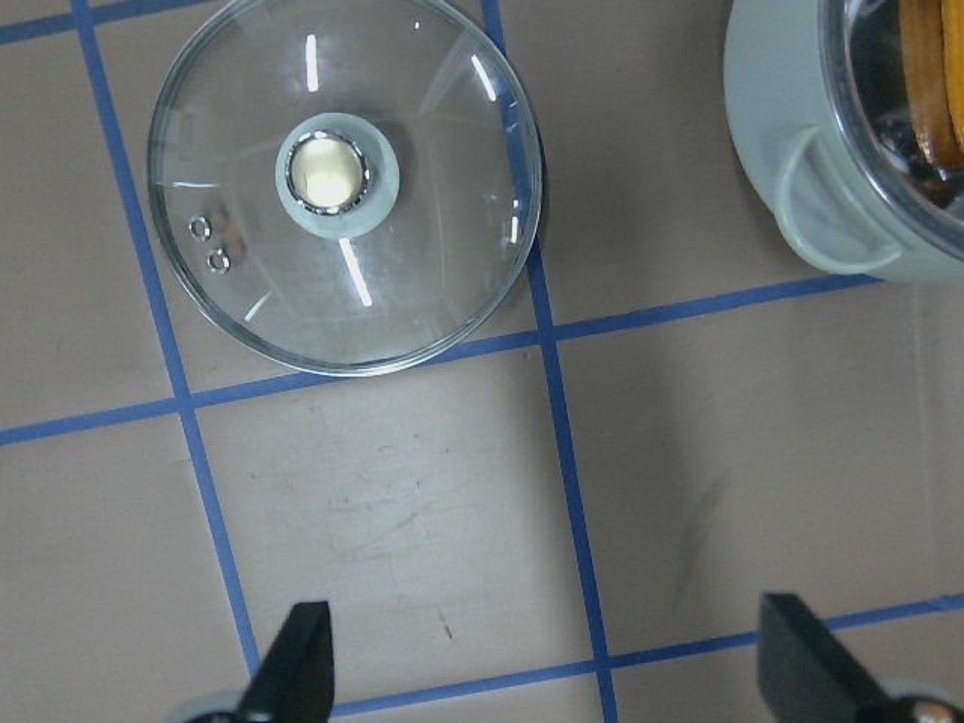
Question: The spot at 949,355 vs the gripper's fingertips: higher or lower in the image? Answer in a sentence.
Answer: In the image, the spot at 949,355 appears higher than the gripper's fingertips.

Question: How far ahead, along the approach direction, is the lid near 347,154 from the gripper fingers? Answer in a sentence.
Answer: The remaining forward travel before the fingers are even with the lid near 347,154 is 0.244 meters.

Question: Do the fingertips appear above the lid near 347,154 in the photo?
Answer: No.

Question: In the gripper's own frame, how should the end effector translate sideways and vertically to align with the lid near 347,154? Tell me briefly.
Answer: Shift 0.090 meters left and 0.149 meters up.

